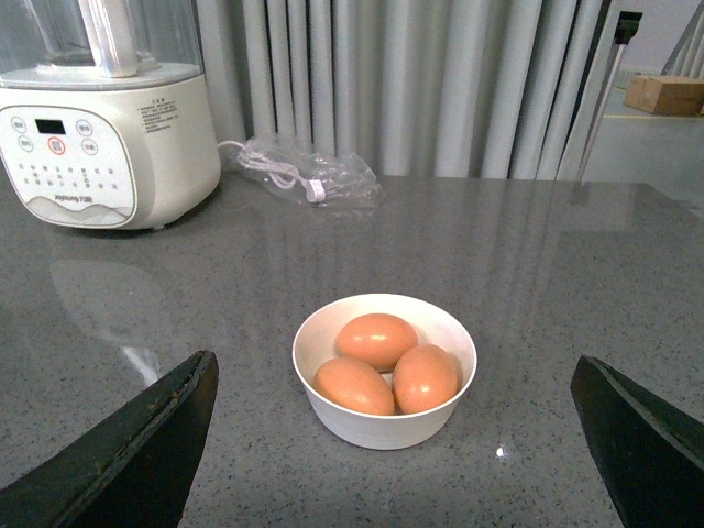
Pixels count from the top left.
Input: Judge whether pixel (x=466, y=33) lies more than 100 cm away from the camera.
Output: No.
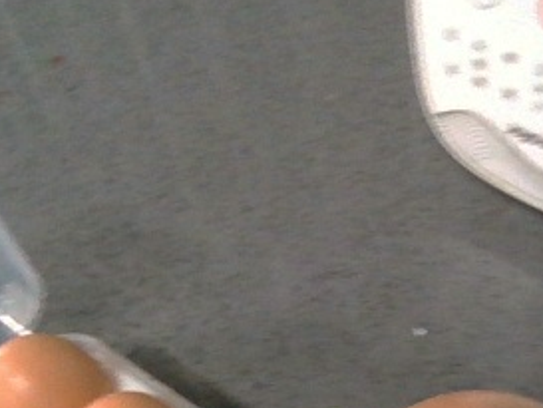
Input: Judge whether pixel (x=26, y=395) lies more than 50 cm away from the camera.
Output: No.
